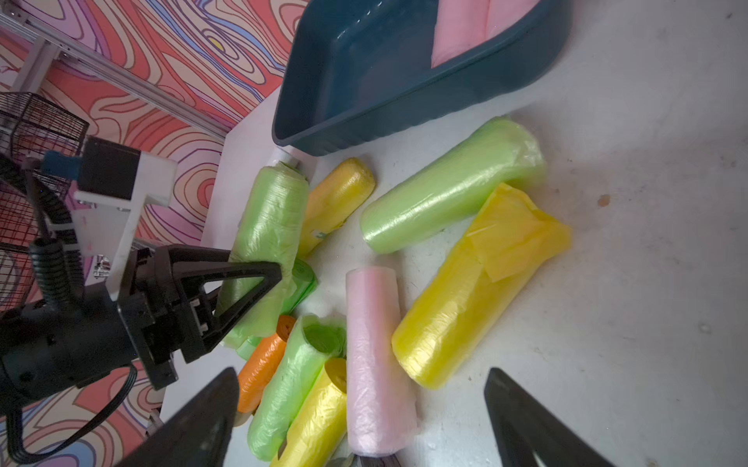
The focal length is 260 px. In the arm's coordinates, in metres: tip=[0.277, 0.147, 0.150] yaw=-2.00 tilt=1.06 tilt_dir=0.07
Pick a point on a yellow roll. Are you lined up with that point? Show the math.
Yellow roll: at (512, 237)
Where the gripper would land if lowered vertically: (486, 370)
Gap right in the image ≈ 0.043 m
Gap up in the image ≈ 0.074 m
Image right, in the arm's axes = (cos(yaw), sin(yaw)) = (cos(-2.00), sin(-2.00)) = (-0.416, -0.909)
Image up, in the arm's axes = (-sin(yaw), cos(yaw)) = (0.909, -0.416)
Move = gap right * image right + gap up * image up = 0.043 * (-0.416, -0.909) + 0.074 * (0.909, -0.416) = (0.049, -0.070) m
New position = tip + move = (0.277, 0.147) + (0.049, -0.070) = (0.326, 0.077) m
Distance to move = sqrt(0.049^2 + (-0.070)^2) = 0.085 m
Lined up (within 0.02 m)? 0.085 >= 0.02, so no
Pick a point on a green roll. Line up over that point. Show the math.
Green roll: at (445, 193)
Where the gripper would land if lowered vertically: (486, 370)
Gap right in the image ≈ 0.003 m
Gap up in the image ≈ 0.121 m
Image right, in the arm's axes = (cos(yaw), sin(yaw)) = (cos(-2.00), sin(-2.00)) = (-0.416, -0.909)
Image up, in the arm's axes = (-sin(yaw), cos(yaw)) = (0.909, -0.416)
Move = gap right * image right + gap up * image up = 0.003 * (-0.416, -0.909) + 0.121 * (0.909, -0.416) = (0.109, -0.053) m
New position = tip + move = (0.277, 0.147) + (0.109, -0.053) = (0.386, 0.094) m
Distance to move = sqrt(0.109^2 + (-0.053)^2) = 0.121 m
Lined up already (within 0.02 m)? 0.121 >= 0.02, so no
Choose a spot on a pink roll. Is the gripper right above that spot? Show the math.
Pink roll: at (383, 422)
Where the gripper would land if lowered vertically: (486, 370)
Gap right in the image ≈ -0.071 m
Gap up in the image ≈ -0.035 m
Image right, in the arm's axes = (cos(yaw), sin(yaw)) = (cos(-2.00), sin(-2.00)) = (-0.416, -0.909)
Image up, in the arm's axes = (-sin(yaw), cos(yaw)) = (0.909, -0.416)
Move = gap right * image right + gap up * image up = -0.071 * (-0.416, -0.909) + (-0.035) * (0.909, -0.416) = (-0.002, 0.079) m
New position = tip + move = (0.277, 0.147) + (-0.002, 0.079) = (0.275, 0.226) m
Distance to move = sqrt((-0.002)^2 + 0.079^2) = 0.079 m
Lined up (within 0.02 m)? 0.079 >= 0.02, so no
